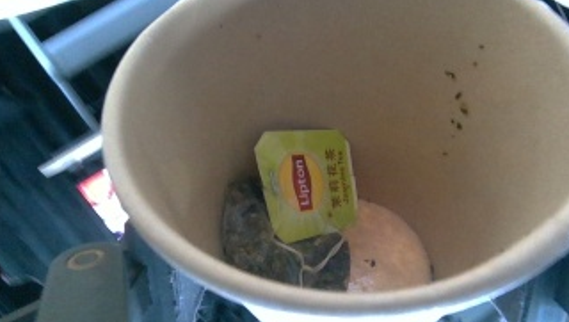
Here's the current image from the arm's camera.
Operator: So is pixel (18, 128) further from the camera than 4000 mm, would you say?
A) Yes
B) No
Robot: B) No
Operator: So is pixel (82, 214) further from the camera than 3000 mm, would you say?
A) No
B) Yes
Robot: A) No
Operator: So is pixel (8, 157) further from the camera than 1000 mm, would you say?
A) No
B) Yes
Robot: B) Yes
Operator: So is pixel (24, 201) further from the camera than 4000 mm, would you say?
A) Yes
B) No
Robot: B) No
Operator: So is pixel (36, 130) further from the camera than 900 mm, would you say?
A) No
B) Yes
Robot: B) Yes
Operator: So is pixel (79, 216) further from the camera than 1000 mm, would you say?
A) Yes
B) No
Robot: A) Yes
